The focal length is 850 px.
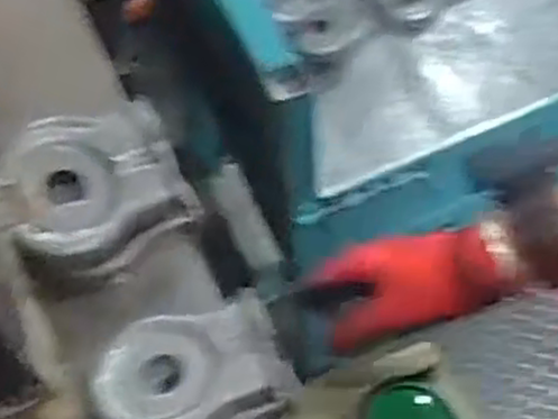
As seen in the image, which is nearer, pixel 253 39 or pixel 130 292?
pixel 130 292

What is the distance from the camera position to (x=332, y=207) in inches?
38.35

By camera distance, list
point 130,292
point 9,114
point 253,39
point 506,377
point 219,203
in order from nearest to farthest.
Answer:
point 506,377 → point 130,292 → point 9,114 → point 253,39 → point 219,203

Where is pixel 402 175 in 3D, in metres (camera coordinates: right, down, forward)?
(0.144, -0.039, 0.985)

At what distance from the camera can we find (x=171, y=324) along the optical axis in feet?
1.962

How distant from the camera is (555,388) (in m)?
0.532

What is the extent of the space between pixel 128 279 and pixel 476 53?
817 millimetres

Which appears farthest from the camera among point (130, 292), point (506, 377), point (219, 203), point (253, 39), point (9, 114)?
point (219, 203)

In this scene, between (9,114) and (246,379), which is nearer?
(246,379)

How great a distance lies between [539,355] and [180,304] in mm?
284

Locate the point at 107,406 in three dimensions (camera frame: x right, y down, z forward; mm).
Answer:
(-113, 130, 562)

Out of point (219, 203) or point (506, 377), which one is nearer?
point (506, 377)

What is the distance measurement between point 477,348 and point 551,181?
0.395ft

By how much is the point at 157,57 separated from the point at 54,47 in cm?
84.2

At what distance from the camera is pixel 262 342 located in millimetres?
581

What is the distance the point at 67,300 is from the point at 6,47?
10.69 inches

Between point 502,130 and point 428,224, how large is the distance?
18.6cm

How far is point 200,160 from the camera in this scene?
1.713m

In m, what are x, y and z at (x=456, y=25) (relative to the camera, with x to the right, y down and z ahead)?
(0.270, -0.280, 1.294)

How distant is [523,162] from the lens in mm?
1008

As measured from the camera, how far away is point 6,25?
0.789 meters

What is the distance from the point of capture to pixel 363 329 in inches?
22.31

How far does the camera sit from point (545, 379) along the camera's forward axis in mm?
534
